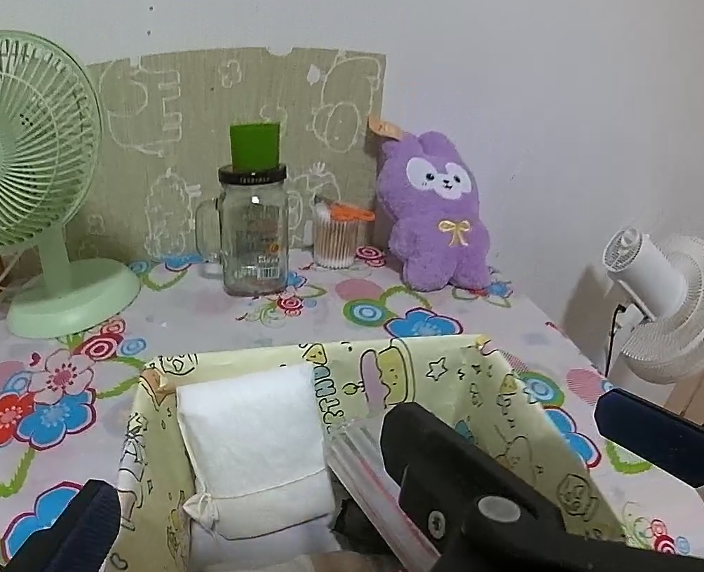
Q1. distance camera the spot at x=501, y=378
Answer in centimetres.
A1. Roughly 22.0 cm from the viewpoint.

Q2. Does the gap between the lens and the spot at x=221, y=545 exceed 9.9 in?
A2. no

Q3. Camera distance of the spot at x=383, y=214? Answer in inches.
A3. Its depth is about 22.2 in.

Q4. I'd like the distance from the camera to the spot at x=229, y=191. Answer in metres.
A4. I'd say 0.421 m.

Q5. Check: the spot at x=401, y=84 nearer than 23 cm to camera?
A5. no

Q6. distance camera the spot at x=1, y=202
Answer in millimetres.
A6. 272 mm or so.

